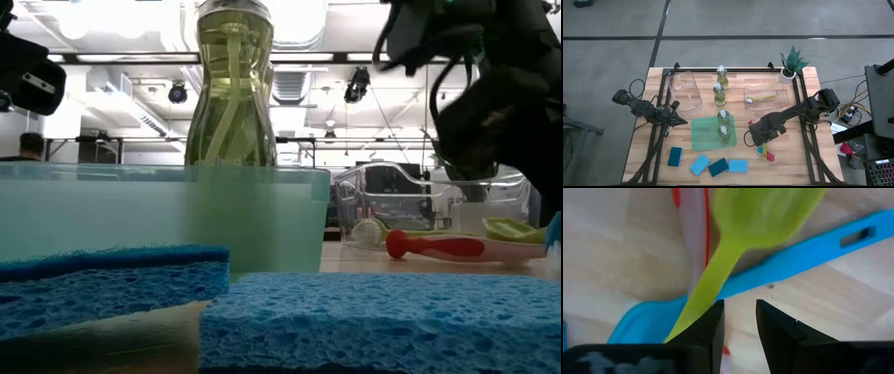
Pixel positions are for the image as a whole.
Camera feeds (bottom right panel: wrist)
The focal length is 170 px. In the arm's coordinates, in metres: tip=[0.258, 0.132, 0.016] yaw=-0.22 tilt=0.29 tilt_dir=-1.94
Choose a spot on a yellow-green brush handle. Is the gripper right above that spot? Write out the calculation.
Yellow-green brush handle: pixel (728, 265)
Where the gripper would land: (743, 292)
Error right in the image ≈ -0.010 m
Error up in the image ≈ 0.028 m
Image right, in the arm's axes = (cos(yaw), sin(yaw)) = (cos(-0.22), sin(-0.22)) = (0.976, -0.218)
Image up, in the arm's axes = (-sin(yaw), cos(yaw)) = (0.218, 0.976)
Move = error right × image right + error up × image up = -0.010 × (0.976, -0.218) + 0.028 × (0.218, 0.976) = (-0.004, 0.030) m
Goal = tip + move = (0.258, 0.132) + (-0.004, 0.030) = (0.254, 0.162) m
Length of the move = √((-0.004)² + 0.030²) = 0.030 m
Lined up (within 0.02 m)? 0.030 ≥ 0.02, so no
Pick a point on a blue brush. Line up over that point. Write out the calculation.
Blue brush: pixel (806, 245)
Where the gripper would land: (743, 292)
Error right in the image ≈ 0.038 m
Error up in the image ≈ 0.036 m
Image right, in the arm's axes = (cos(yaw), sin(yaw)) = (cos(-0.22), sin(-0.22)) = (0.976, -0.218)
Image up, in the arm's axes = (-sin(yaw), cos(yaw)) = (0.218, 0.976)
Move = error right × image right + error up × image up = 0.038 × (0.976, -0.218) + 0.036 × (0.218, 0.976) = (0.045, 0.027) m
Goal = tip + move = (0.258, 0.132) + (0.045, 0.027) = (0.303, 0.159) m
Length of the move = √(0.045² + 0.027²) = 0.052 m
Lined up to begin with (within 0.02 m)? 0.052 ≥ 0.02, so no
